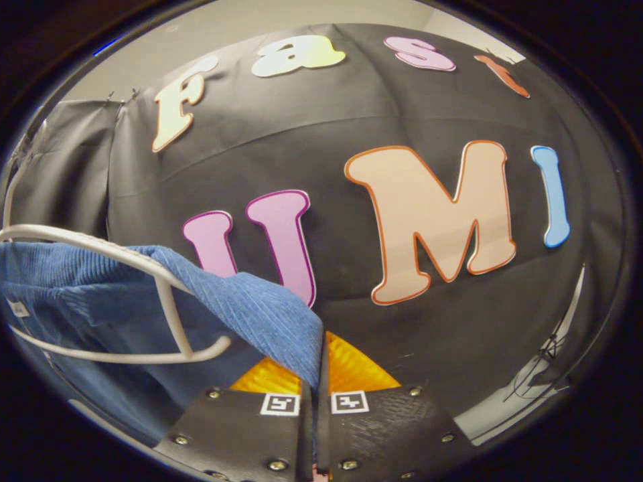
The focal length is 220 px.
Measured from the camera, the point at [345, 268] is 380mm away.
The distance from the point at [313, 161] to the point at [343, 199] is 94mm.
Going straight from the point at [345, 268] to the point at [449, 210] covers 224mm.
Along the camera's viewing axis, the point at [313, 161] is 360mm out.
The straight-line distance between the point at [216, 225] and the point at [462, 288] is 526mm.
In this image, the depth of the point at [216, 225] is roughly 402mm.
